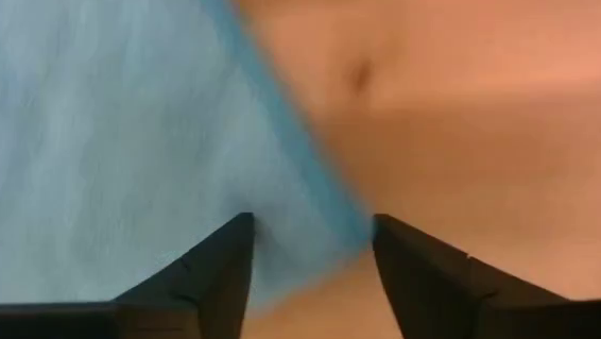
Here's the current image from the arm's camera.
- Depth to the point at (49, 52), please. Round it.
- 12cm
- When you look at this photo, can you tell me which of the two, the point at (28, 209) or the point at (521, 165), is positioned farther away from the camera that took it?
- the point at (28, 209)
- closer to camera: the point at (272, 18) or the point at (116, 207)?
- the point at (272, 18)
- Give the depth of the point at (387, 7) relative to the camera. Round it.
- 9cm
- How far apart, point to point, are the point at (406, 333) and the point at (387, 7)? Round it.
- 8cm
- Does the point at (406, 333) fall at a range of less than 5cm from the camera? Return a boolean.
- false
